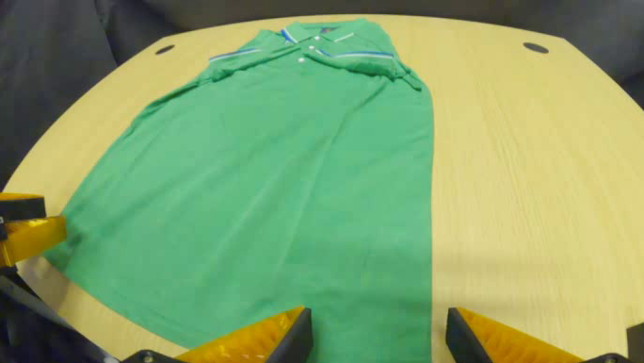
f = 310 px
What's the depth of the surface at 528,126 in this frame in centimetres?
26.9 centimetres
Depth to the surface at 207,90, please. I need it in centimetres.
39.7 centimetres
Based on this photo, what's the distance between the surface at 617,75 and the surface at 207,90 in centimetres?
95.6 centimetres
